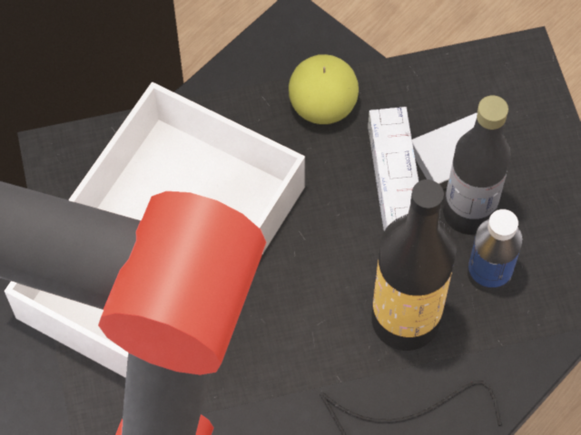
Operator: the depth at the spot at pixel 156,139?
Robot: 1.74 m
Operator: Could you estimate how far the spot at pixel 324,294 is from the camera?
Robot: 1.66 m
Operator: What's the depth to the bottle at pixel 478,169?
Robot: 1.56 m
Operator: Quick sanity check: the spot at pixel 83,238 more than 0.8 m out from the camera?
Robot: Yes
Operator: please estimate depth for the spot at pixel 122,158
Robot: 1.70 m
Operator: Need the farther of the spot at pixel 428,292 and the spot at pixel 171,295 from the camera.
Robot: The spot at pixel 428,292
